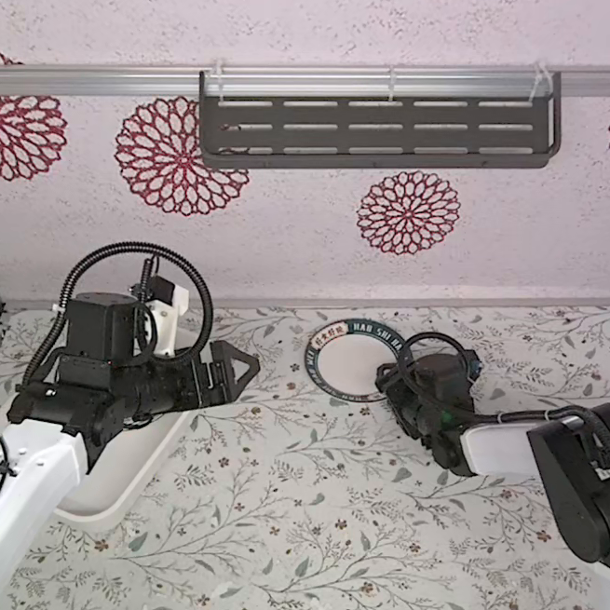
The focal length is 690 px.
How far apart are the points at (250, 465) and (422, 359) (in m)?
0.306
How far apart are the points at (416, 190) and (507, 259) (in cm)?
22.5
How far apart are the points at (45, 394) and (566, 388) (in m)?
0.843
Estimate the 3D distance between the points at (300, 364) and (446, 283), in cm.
33.6
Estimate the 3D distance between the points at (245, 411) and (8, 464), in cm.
58.8
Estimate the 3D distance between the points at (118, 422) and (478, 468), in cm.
42.0
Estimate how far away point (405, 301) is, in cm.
128.2
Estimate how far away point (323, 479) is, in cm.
101.7
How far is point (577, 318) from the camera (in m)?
1.230
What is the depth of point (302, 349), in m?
1.176
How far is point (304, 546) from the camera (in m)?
0.950
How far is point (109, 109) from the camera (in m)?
1.003
